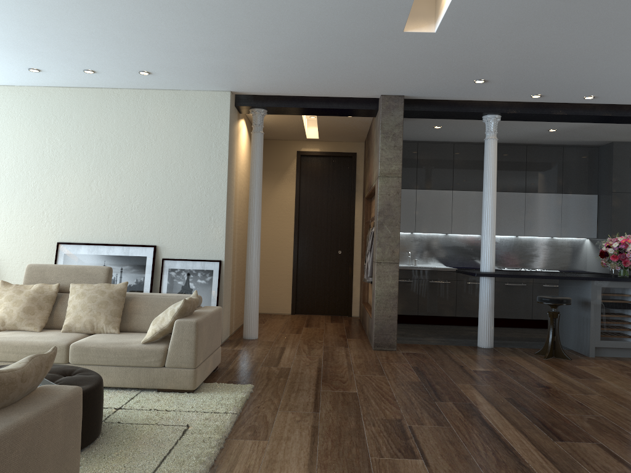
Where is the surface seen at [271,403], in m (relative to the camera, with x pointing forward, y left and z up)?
(4.12, 0.33, -1.26)

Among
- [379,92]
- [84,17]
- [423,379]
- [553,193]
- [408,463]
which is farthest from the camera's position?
[553,193]

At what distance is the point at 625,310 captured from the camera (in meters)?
6.37

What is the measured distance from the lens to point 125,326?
4.76 meters

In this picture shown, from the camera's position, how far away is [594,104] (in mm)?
6657

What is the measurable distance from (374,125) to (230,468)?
523 centimetres

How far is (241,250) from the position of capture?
7.63 metres

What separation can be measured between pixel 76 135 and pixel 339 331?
425cm

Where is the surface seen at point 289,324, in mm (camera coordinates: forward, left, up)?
(8158, 391, -1320)

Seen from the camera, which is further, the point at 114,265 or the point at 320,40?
the point at 114,265

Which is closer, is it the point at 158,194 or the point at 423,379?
the point at 423,379

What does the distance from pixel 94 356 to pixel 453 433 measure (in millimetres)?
2722

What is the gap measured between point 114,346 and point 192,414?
97 cm

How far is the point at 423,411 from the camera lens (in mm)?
4040

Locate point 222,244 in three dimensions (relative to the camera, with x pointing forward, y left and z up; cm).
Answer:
(645, 109, -9)

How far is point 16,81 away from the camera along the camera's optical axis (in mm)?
6374

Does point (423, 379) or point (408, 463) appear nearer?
point (408, 463)

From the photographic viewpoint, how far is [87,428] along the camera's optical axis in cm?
303

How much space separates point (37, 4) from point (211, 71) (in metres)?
1.85

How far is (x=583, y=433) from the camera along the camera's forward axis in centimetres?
365

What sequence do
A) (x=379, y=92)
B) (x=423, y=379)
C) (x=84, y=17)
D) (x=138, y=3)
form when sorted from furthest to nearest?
(x=379, y=92)
(x=423, y=379)
(x=84, y=17)
(x=138, y=3)

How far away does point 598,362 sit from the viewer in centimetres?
608

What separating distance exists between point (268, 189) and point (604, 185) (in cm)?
550
